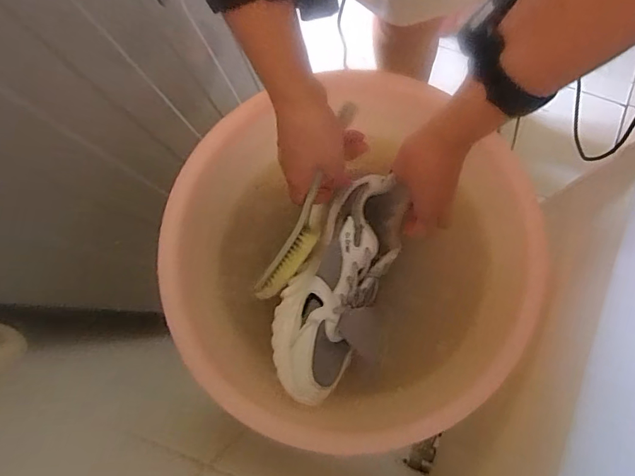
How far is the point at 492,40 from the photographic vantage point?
0.336 metres

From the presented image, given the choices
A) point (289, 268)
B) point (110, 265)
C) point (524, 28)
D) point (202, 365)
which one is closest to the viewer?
point (524, 28)

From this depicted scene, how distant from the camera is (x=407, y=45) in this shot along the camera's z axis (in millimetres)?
642

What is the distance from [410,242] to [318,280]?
5.29 inches

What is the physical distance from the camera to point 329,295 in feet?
1.479

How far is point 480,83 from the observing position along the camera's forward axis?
1.134ft

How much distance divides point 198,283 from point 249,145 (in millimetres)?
157

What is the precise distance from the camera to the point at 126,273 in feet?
2.169

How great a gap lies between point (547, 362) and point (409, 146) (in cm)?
23.2

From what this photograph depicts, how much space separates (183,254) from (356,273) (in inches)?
6.94

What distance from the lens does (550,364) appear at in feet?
1.218

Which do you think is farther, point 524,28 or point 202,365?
point 202,365

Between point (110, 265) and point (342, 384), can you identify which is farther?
point (110, 265)

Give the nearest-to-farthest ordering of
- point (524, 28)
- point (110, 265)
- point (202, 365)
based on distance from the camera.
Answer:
point (524, 28) < point (202, 365) < point (110, 265)

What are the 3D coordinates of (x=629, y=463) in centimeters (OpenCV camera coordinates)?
(15.0, 10.9, 19.9)

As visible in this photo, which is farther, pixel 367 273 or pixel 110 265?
pixel 110 265

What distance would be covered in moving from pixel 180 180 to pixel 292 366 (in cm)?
22.0

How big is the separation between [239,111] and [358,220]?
0.171 metres

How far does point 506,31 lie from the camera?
294mm

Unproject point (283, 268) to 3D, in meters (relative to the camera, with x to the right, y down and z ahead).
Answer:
(-0.036, 0.034, 0.481)

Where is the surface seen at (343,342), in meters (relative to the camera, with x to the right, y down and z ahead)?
(0.029, 0.111, 0.468)

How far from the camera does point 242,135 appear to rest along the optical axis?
0.480m

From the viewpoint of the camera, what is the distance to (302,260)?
476 millimetres
